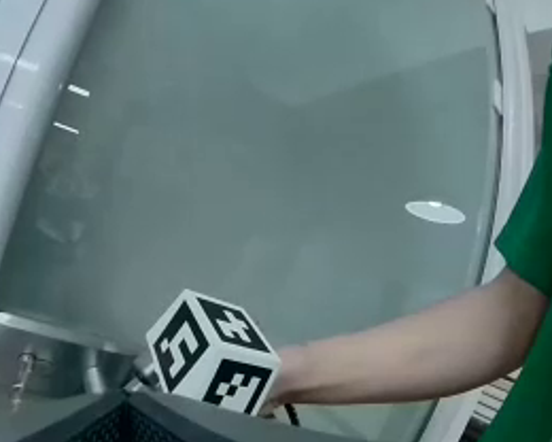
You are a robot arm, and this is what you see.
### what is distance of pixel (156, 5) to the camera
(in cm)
27.0 centimetres.

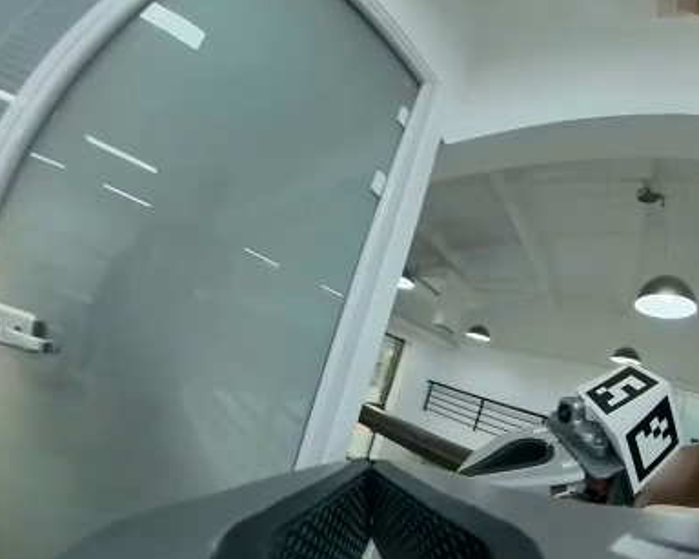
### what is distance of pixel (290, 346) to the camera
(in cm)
73.5 centimetres.

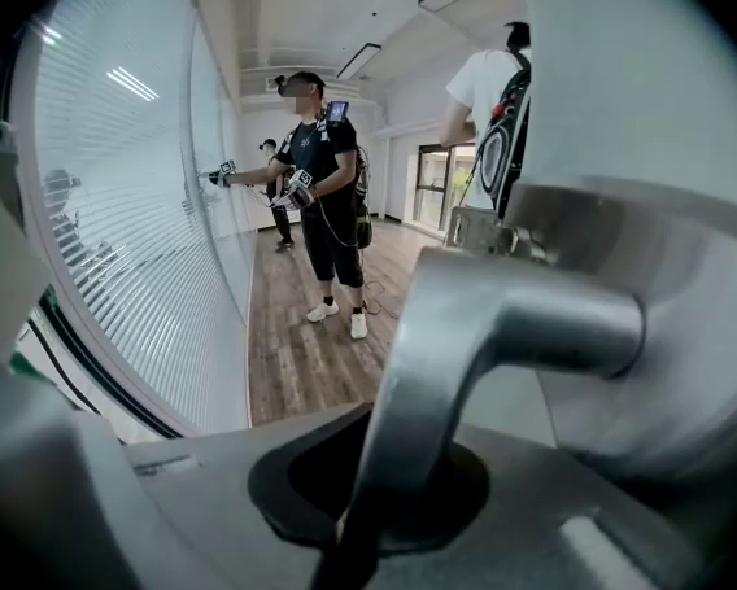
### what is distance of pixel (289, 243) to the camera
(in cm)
305.3 centimetres.

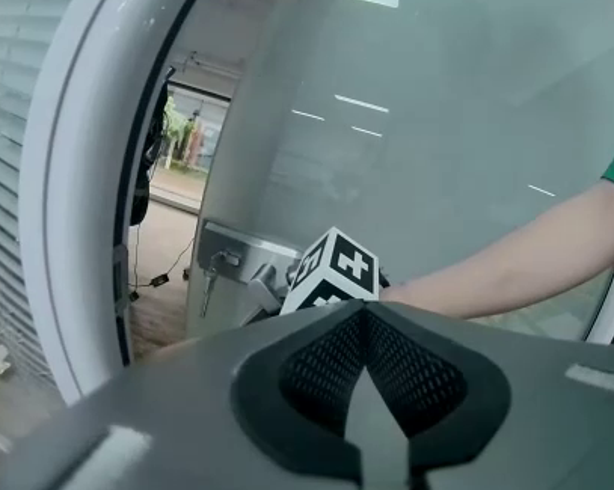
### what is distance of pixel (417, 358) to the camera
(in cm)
6.7 centimetres.

